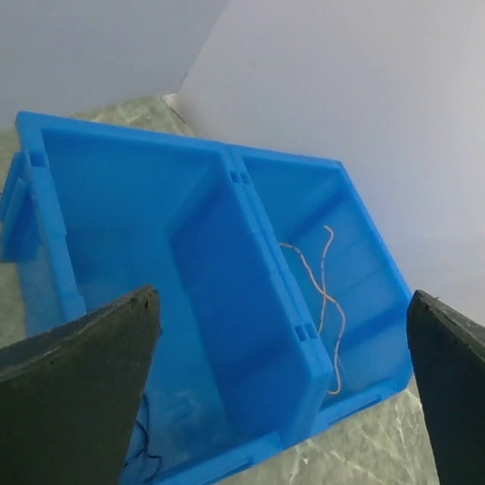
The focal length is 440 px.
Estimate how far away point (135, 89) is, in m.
0.481
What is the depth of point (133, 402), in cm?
12.5
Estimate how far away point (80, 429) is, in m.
0.095
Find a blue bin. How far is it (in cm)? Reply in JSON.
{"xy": [136, 207], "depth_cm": 36.4}
